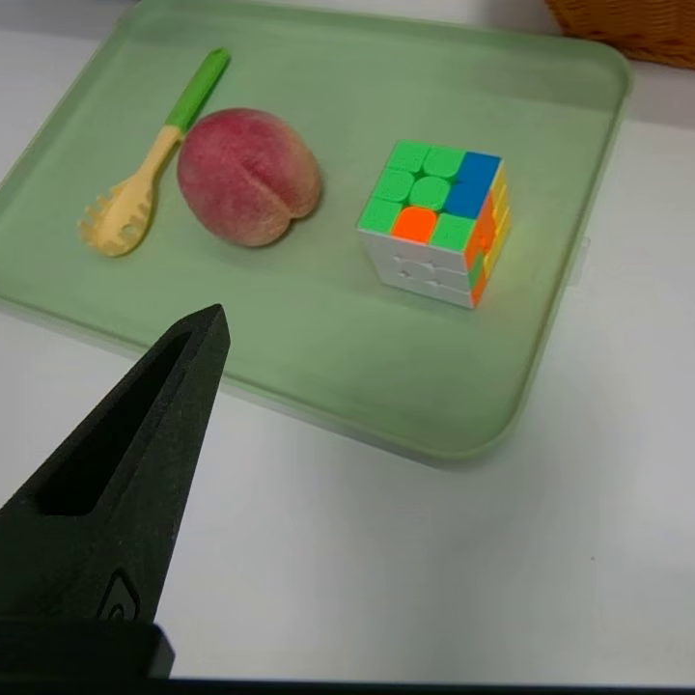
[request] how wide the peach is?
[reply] Around 6.9 cm, I'd say.
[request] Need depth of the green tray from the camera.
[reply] That's 32.4 cm.
